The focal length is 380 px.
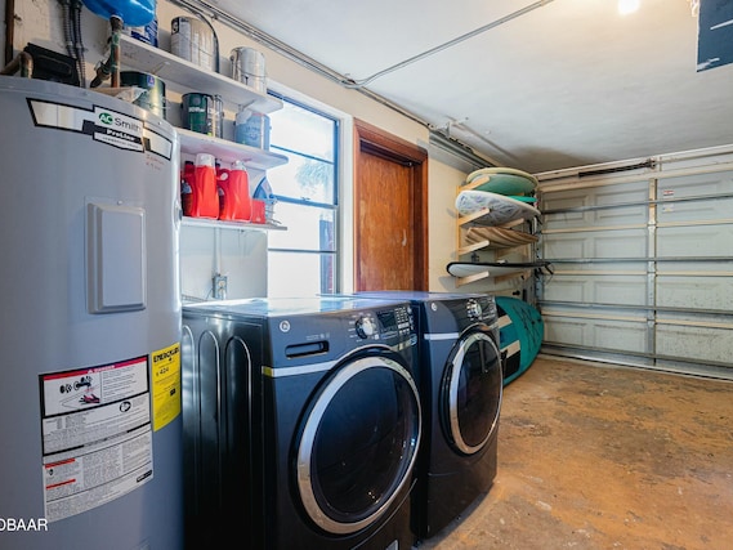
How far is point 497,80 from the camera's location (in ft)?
8.40

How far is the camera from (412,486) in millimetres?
1507

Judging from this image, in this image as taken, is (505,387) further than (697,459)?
Yes

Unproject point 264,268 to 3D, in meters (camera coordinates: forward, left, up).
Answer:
(2.06, 0.57, 0.04)

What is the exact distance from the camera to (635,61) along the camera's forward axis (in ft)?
7.74

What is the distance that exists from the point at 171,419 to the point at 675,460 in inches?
111

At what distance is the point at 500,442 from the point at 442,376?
1.34m

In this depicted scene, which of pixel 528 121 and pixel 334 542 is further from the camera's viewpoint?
pixel 528 121

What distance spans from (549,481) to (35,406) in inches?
89.7

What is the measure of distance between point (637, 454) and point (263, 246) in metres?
2.60

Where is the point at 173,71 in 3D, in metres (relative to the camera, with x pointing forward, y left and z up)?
(1.58, 0.83, 0.87)

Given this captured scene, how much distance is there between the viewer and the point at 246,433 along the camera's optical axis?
3.46ft

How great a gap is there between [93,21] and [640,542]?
3.03 meters

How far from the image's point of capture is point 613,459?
2.32m

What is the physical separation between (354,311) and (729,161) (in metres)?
4.94

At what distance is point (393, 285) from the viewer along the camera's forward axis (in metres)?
3.24

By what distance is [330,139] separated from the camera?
2650mm

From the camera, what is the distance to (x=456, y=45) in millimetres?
2153

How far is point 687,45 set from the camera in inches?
85.7

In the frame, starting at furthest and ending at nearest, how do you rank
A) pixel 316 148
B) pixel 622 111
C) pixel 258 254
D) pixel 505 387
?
pixel 505 387 → pixel 622 111 → pixel 316 148 → pixel 258 254

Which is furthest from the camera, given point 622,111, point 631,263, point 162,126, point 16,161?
point 631,263

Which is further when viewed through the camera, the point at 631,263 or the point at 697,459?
the point at 631,263

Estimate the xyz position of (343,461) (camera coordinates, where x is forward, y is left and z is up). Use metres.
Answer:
(1.16, 0.07, -0.58)
